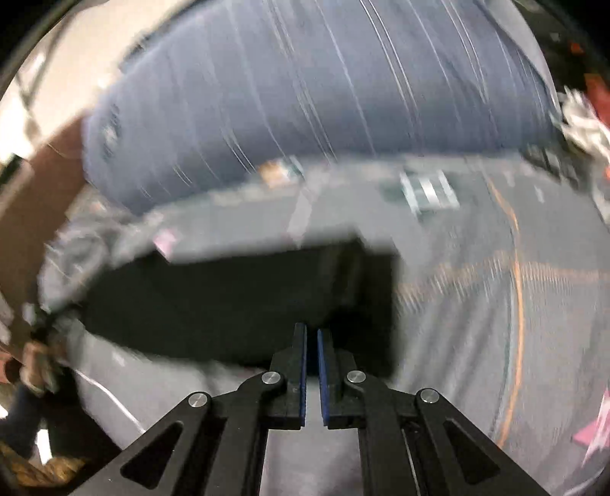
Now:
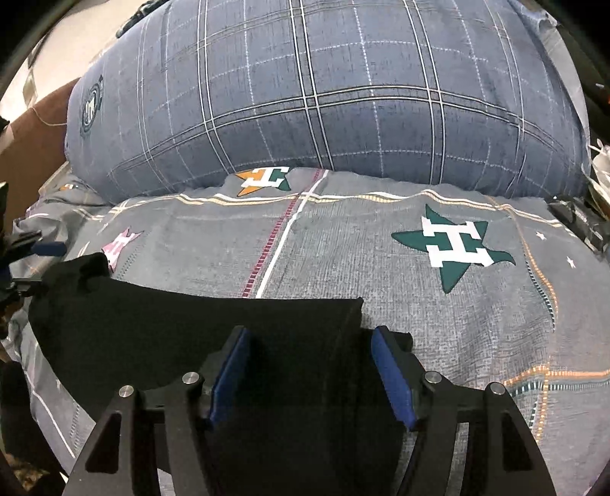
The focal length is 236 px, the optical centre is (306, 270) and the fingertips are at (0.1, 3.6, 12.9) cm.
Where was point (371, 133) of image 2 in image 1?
[358, 122]
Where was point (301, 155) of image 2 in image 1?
[305, 146]
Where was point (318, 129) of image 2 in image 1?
[316, 125]
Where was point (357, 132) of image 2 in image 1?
[348, 124]
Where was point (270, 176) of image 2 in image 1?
[282, 164]
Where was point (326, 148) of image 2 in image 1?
[326, 138]
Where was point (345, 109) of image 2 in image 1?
[334, 107]
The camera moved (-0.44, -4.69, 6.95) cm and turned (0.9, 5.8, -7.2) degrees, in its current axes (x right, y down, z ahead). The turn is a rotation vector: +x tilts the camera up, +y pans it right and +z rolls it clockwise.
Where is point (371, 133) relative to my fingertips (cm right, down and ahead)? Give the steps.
Same point in image 1: (358, 122)
Lens distortion: too large to triangulate
Estimated depth ≈ 25.2 cm
Right of the camera ≈ 8.2 cm
Down from the camera ≈ -17.3 cm
From the fingertips = (right, down, depth) − fingertips = (8.2, -17.3, 25.2) − (0.1, 3.6, 12.9) = (8.1, -20.9, 12.3) cm
Is that point where the fingertips would close? no
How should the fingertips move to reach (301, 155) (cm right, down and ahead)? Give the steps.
Same point in image 1: (305, 146)
Lens distortion: too large to triangulate
Estimated depth ≈ 29.9 cm
Right of the camera ≈ -0.7 cm
Down from the camera ≈ -15.9 cm
From the fingertips = (right, down, depth) − fingertips = (-0.7, -15.9, 29.9) − (0.1, 3.6, 12.9) = (-0.8, -19.5, 17.0) cm
Is that point where the fingertips would close? no
